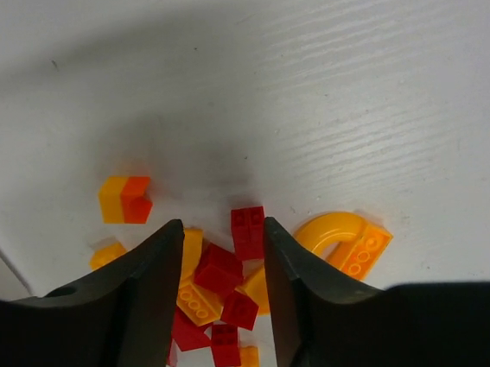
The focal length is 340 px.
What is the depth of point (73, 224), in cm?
17.0
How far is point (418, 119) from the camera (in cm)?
14.7
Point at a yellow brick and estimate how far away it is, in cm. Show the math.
Pixel: (109, 193)
Endpoints: (109, 223), (114, 176)
Span in the image = sqrt((114 - 109)**2 + (223 - 176)**2) = 47 px
Physical span ~ 2.2 cm
Distance from the camera = focal length * physical span / span in the image = 340 * 2.2 / 47 = 15.9 cm
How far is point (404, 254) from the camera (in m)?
0.184
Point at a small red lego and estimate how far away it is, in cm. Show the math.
Pixel: (225, 346)
Endpoints: (211, 346), (238, 344)
Span in the image = sqrt((238 - 211)**2 + (346 - 344)**2) = 27 px
Physical span ~ 1.6 cm
Distance from the camera = focal length * physical span / span in the image = 340 * 1.6 / 27 = 20.1 cm
